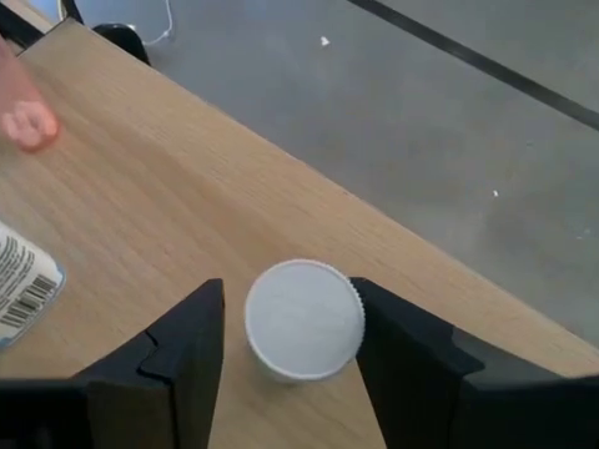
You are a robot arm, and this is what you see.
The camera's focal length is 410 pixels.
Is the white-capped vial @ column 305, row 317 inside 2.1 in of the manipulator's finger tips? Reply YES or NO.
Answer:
YES
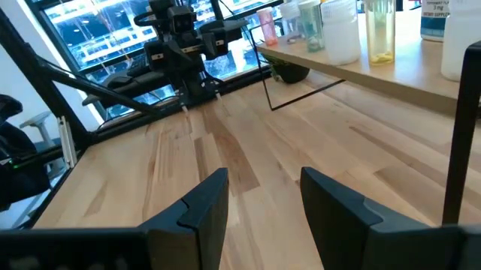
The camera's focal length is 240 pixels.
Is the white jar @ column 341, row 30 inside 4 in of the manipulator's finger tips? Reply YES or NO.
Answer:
NO
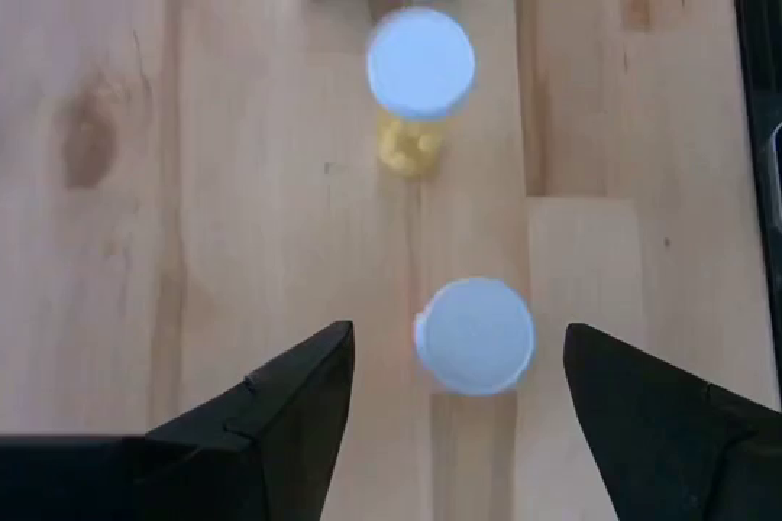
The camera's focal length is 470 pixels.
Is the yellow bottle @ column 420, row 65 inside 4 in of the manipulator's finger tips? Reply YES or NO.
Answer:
YES
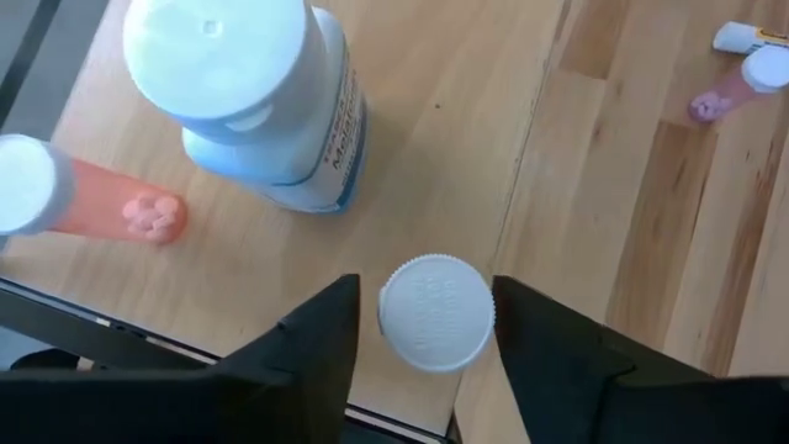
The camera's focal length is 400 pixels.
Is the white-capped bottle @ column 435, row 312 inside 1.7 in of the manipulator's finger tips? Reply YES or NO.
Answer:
YES
